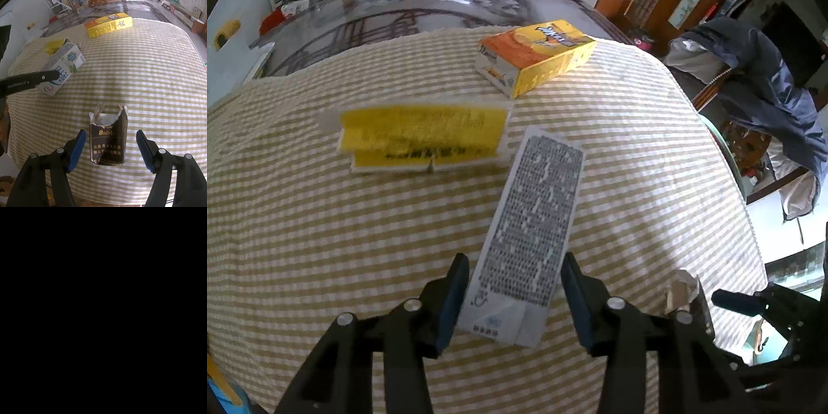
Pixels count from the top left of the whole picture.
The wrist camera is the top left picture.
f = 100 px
the torn dark brown cigarette pack at pixel (x=108, y=143) or the striped cloth at pixel (x=158, y=95) nearer to camera
A: the torn dark brown cigarette pack
B: the striped cloth
Answer: A: the torn dark brown cigarette pack
the spot at (x=42, y=47) or the spot at (x=190, y=129) nearer to camera
A: the spot at (x=42, y=47)
B: the spot at (x=190, y=129)
Answer: B: the spot at (x=190, y=129)
the spot at (x=135, y=26) or the spot at (x=53, y=157) nearer to camera
A: the spot at (x=53, y=157)
B: the spot at (x=135, y=26)
Answer: A: the spot at (x=53, y=157)
the spot at (x=69, y=157) or the spot at (x=99, y=183) nearer to camera
A: the spot at (x=69, y=157)
B: the spot at (x=99, y=183)
Answer: A: the spot at (x=69, y=157)
I'd like the distance from the camera to the spot at (x=96, y=186).
A: 121 mm
B: 180 mm
Answer: A: 121 mm
The torn dark brown cigarette pack at pixel (x=108, y=143) and the striped cloth at pixel (x=158, y=95): distance?
A: 28 mm
B: 70 mm
C: 111 mm
D: 44 mm
Answer: C: 111 mm
